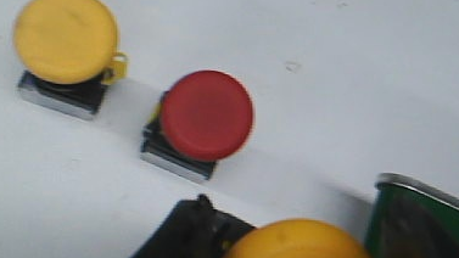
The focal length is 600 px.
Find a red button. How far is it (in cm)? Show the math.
Location: (207, 107)
Edges: (175, 148), (239, 83)
Apparent size = √((239 - 175)² + (148 - 83)²) = 91 px
Real size ≈ 3.8 cm
Distance from the camera = focal length · real size / apparent size = 600 · 3.8 / 91 = 25.1 cm
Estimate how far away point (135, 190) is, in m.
0.297
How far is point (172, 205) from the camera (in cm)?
30.1
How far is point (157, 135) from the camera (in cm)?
27.0
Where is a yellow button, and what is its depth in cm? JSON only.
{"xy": [65, 29], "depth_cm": 23.2}
